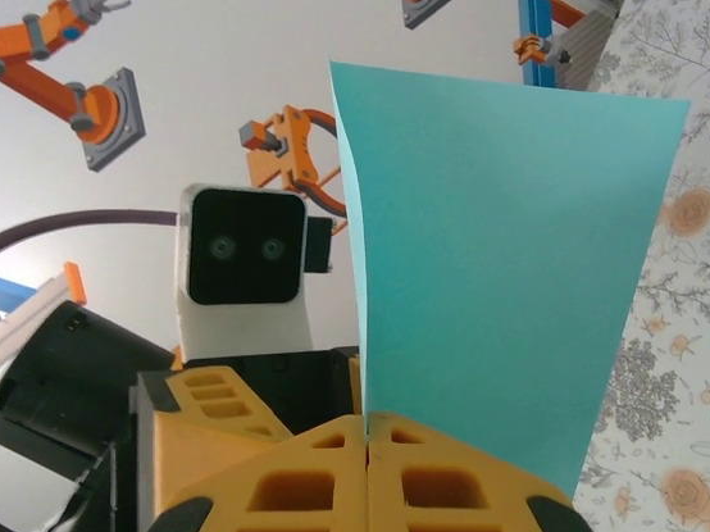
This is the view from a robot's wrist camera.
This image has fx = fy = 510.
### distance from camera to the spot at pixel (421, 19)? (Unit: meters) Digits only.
0.620

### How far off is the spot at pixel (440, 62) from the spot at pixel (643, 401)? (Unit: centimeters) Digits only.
46.0

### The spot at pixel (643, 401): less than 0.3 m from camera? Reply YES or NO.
NO

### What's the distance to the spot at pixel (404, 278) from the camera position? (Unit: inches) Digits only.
4.1

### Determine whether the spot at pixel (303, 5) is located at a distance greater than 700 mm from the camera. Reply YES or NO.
NO

